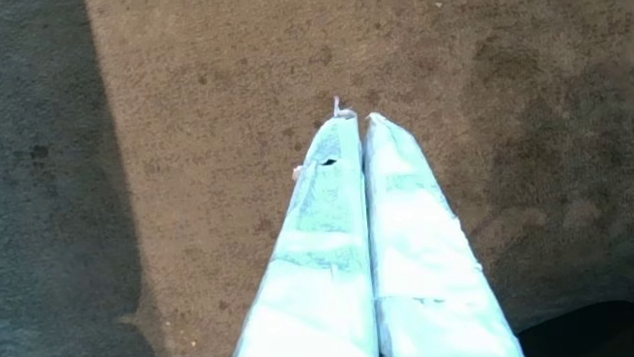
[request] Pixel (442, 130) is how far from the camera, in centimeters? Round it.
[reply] About 52 centimeters.
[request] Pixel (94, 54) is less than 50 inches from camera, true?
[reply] Yes.
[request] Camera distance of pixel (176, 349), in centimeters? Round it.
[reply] About 58 centimeters.
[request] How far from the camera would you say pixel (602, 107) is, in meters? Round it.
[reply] About 0.51 meters.
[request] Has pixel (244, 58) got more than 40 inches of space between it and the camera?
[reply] No.
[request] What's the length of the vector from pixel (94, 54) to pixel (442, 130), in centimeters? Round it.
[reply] About 29 centimeters.
